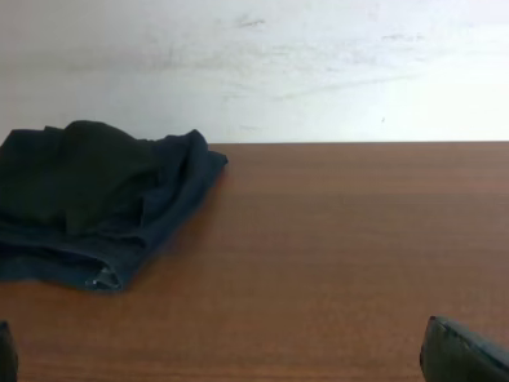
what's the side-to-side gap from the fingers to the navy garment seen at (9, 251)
Estimate: 198 mm left.

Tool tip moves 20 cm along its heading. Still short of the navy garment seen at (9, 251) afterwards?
yep

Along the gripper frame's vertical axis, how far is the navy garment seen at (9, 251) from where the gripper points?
You'd move 147 mm down.

